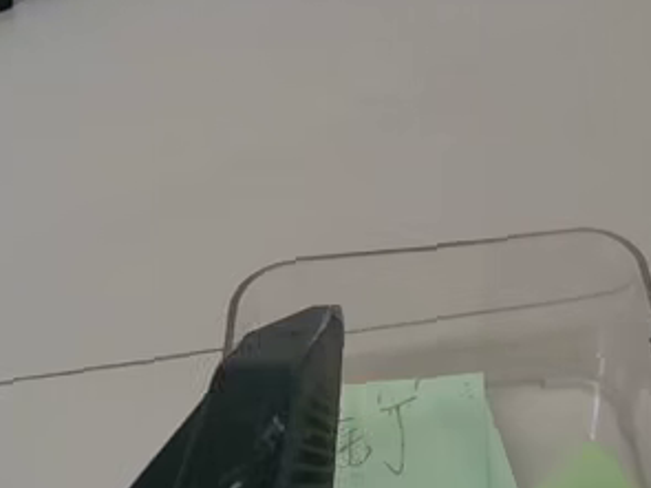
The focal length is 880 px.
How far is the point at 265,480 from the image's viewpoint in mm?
67

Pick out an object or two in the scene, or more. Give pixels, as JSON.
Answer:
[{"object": "clear box", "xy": [438, 277]}]

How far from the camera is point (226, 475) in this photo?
6.8cm

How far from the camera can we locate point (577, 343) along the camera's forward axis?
0.828 feet

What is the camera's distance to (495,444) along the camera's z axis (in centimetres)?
22.1

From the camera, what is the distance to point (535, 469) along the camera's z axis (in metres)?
0.225

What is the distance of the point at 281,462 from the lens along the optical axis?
0.069 meters

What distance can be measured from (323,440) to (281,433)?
1.4 centimetres

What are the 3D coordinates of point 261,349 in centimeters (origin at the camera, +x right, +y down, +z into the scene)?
(-0.6, 1.0, 8.4)

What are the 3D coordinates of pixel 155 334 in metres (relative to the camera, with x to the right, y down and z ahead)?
(-0.056, 0.030, 0.298)

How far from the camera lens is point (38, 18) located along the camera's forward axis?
0.530 metres

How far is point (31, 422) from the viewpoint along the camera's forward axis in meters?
0.279
